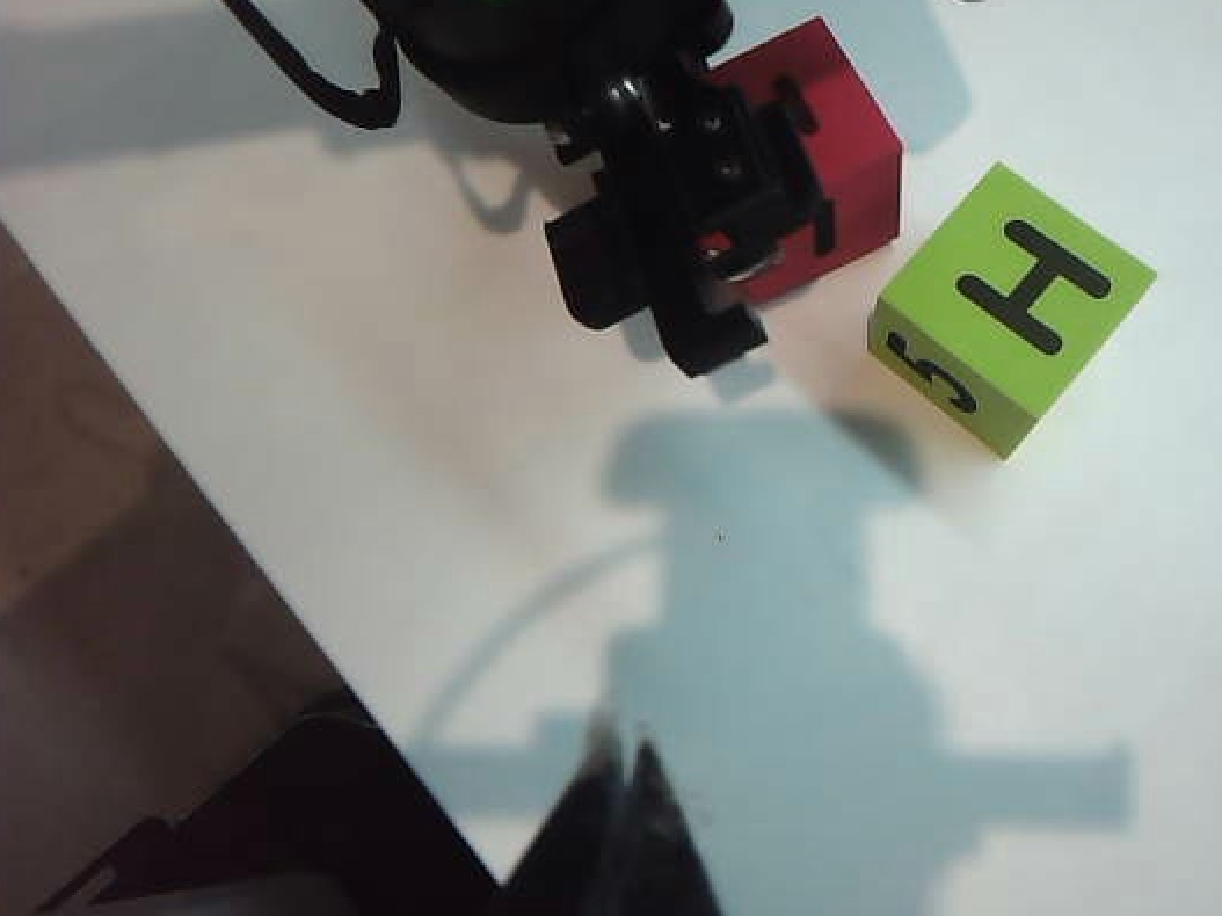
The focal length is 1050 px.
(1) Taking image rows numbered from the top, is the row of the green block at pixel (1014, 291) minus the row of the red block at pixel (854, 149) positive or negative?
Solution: positive
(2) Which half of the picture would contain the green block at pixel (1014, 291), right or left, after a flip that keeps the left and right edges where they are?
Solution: right
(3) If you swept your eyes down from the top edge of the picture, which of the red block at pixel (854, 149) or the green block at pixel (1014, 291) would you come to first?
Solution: the red block
